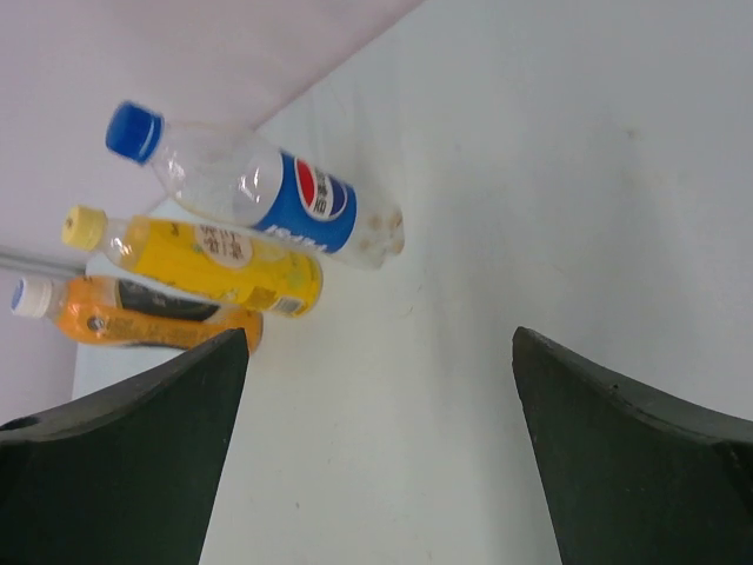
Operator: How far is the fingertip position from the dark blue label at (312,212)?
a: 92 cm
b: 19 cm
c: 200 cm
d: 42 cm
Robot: b: 19 cm
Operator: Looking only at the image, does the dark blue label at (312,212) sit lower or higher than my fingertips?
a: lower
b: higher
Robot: b: higher
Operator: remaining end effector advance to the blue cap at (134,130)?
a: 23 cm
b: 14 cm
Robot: b: 14 cm
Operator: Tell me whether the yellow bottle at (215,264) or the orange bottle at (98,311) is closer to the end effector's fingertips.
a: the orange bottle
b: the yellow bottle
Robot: b: the yellow bottle
